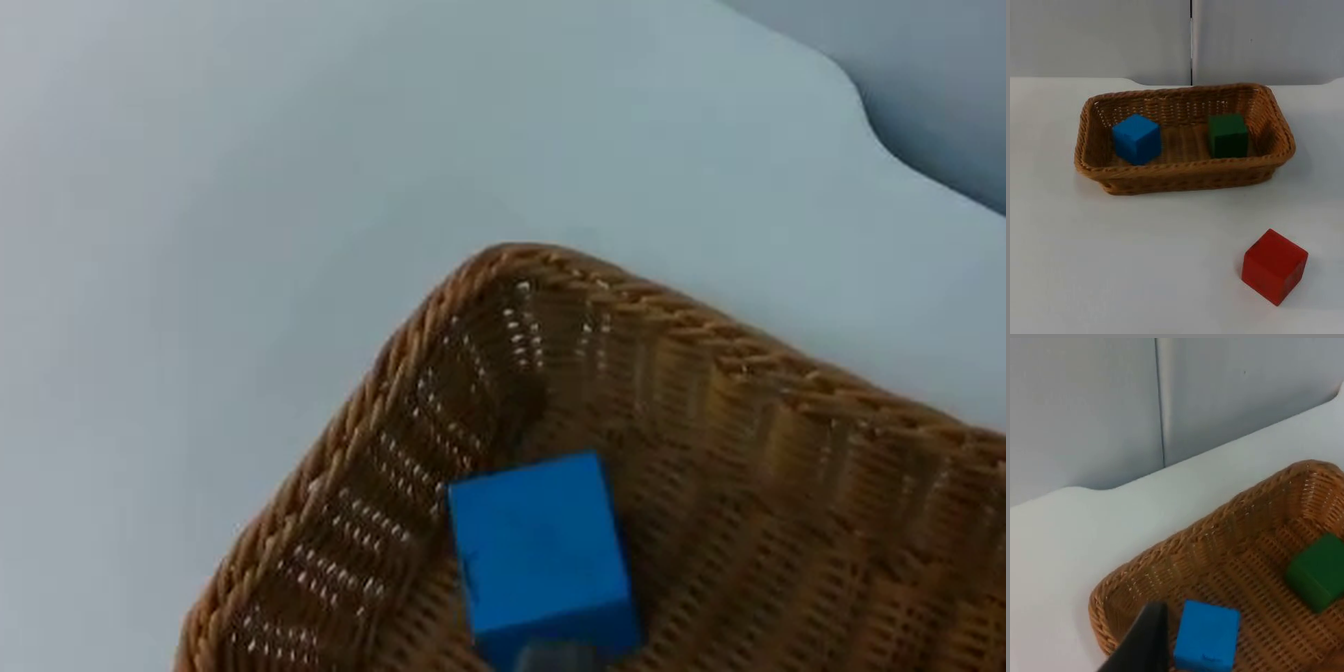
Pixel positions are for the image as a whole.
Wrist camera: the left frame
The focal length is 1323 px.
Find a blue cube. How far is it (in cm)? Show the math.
Position in the image: (541, 553)
Endpoints: (461, 581), (622, 549)
Size in the image = sqrt((622 - 461)**2 + (581 - 549)**2) = 164 px
Physical size ~ 4.9 cm
Depth = focal length * physical size / size in the image = 1323 * 4.9 / 164 = 39.5 cm
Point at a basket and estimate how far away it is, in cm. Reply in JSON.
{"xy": [323, 476], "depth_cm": 41.7}
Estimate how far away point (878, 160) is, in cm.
52.6
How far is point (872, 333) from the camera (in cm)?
48.9
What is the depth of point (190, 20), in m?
0.61
